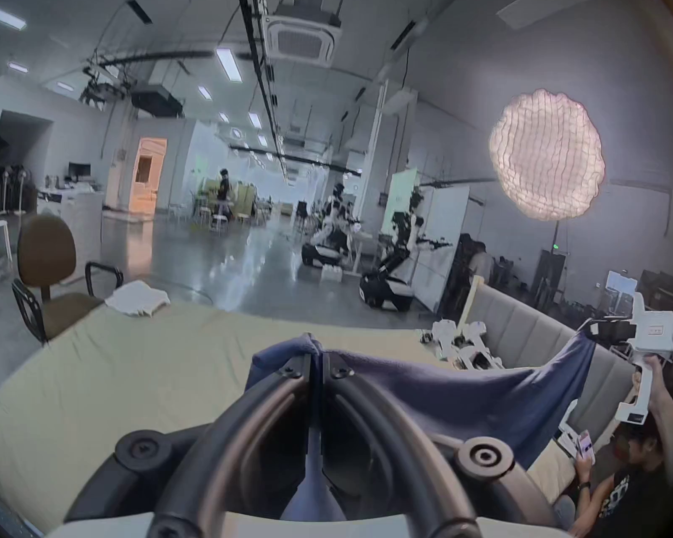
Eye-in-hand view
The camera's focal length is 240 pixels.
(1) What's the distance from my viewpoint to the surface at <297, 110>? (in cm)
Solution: 703.1
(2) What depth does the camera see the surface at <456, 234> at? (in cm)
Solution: 281.1
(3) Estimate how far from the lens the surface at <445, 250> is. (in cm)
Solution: 304.8
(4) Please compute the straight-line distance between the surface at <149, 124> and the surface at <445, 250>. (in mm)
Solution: 8320
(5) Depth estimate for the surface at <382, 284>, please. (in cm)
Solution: 290.7
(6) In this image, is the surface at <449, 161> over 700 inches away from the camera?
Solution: Nope.
